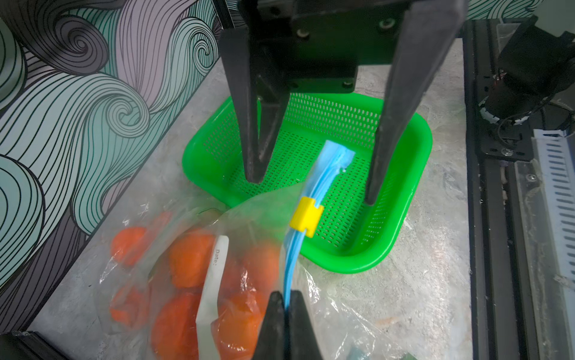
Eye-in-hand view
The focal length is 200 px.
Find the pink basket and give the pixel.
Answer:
not in the image
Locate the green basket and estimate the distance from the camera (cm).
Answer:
(389, 204), 27 centimeters
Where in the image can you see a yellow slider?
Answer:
(305, 216)
